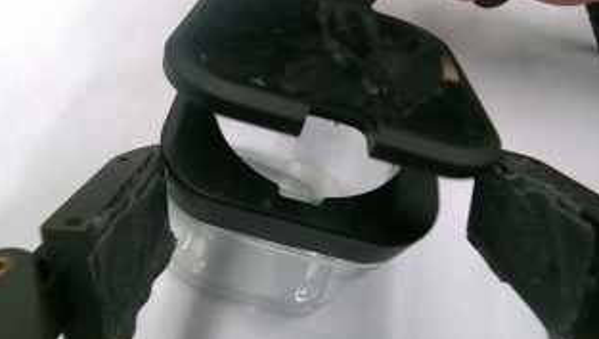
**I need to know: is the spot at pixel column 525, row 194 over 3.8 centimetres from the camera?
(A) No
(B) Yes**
B

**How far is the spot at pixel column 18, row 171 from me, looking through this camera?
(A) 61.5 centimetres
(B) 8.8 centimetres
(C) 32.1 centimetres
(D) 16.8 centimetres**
D

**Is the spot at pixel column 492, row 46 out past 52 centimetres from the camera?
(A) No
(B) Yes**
A

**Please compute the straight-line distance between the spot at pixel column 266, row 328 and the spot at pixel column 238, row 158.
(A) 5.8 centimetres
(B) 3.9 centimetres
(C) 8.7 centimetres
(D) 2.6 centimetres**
C

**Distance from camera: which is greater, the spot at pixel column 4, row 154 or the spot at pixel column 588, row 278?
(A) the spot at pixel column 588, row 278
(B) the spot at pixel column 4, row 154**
B

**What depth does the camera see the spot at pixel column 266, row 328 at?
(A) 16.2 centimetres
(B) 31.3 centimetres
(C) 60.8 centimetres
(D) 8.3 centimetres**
A

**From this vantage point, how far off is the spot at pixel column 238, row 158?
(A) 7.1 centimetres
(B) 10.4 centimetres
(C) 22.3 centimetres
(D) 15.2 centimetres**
B

